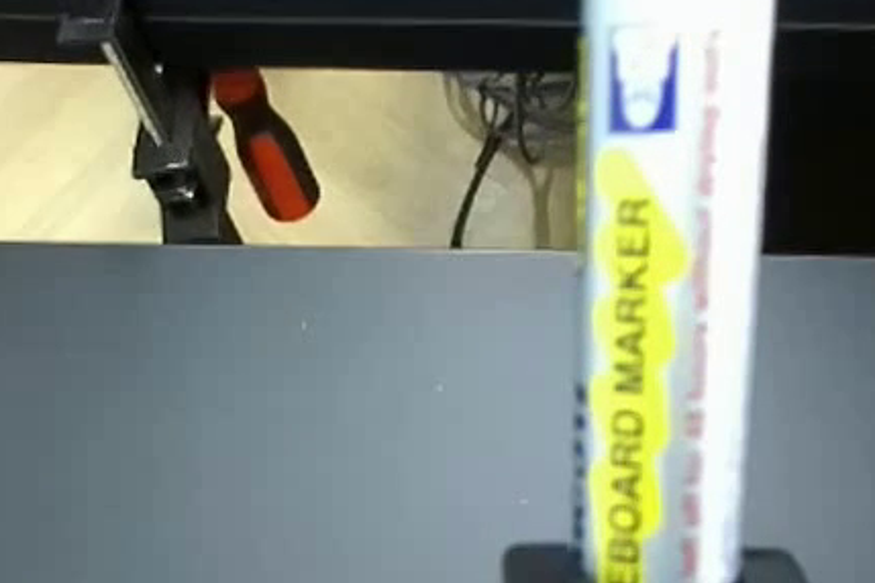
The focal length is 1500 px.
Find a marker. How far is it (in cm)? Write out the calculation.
Location: (698, 333)
Endpoints: (585, 337), (754, 342)
Size in the image = √((754 - 585)² + (342 - 337)²) = 169 px
True size ≈ 1.7 cm
Distance from the camera = focal length × true size / size in the image = 1500 × 1.7 / 169 = 15.1 cm
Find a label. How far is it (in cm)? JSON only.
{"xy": [631, 435], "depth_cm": 15.3}
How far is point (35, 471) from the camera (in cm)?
48.1
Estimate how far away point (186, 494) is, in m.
0.468
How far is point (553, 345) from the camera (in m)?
0.465
